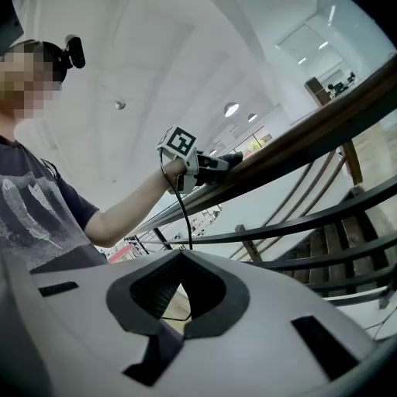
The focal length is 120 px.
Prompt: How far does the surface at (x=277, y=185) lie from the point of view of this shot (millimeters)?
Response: about 1556 millimeters

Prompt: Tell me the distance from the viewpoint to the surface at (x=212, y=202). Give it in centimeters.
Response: about 43.0 centimeters

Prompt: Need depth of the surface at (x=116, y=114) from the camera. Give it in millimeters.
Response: about 1997 millimeters

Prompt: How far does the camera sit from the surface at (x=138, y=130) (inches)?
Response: about 113.6 inches

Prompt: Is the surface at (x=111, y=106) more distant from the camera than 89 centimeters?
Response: yes

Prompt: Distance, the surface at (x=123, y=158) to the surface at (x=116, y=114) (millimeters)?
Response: about 1682 millimeters

